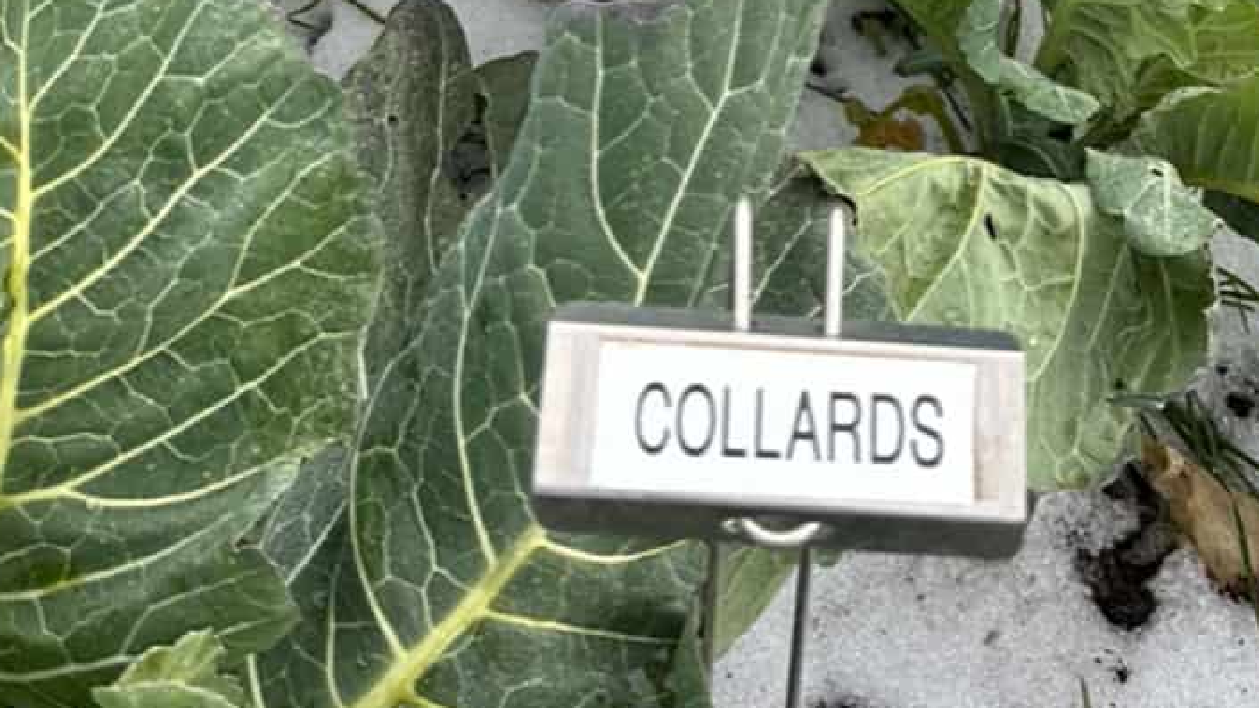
What's the overall length of the white label insert, in metres? Answer: 0.067
Can you tell how far the leaf midrib near [2, 403] is from the camera, in metres? Answer: 0.585
Could you estimate how far the plant label sign is from the camera, in metres? Answer: 0.492
In this image, which is closer: the white label insert or the large green leaf near [460, 425]? Answer: white label insert
